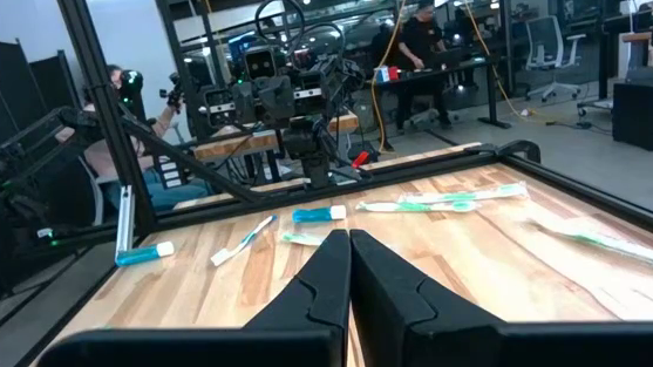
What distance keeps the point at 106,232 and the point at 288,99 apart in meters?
0.511

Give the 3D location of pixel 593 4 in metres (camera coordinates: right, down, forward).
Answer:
(2.982, -2.001, 4.295)

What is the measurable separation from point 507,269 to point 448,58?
4.165m

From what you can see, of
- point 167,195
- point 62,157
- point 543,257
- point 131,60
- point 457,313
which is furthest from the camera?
point 131,60

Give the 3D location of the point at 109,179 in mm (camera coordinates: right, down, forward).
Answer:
(-1230, -20, 2130)

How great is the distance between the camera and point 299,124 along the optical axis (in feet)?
2.332

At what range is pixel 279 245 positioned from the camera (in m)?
0.599

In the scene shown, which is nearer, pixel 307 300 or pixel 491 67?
pixel 307 300

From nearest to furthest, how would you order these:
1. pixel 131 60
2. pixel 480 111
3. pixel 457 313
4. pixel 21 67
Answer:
pixel 457 313 → pixel 21 67 → pixel 131 60 → pixel 480 111

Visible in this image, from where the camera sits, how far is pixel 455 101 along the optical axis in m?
4.909

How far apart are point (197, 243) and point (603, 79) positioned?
16.851ft

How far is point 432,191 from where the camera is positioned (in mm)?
689

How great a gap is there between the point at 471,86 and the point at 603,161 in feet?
7.126

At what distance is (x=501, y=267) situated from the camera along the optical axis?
43.3 cm

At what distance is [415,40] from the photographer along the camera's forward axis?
4.053 m

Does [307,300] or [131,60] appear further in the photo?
[131,60]

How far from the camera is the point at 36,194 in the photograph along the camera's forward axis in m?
0.768

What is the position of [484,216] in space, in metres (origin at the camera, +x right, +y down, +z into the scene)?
(0.230, 0.048, 0.560)

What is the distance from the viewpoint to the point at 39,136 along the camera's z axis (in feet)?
2.656

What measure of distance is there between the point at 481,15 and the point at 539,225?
4508mm

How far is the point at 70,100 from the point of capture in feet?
11.391

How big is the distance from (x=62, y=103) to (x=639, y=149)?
4.964m

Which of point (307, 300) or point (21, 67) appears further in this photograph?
point (21, 67)
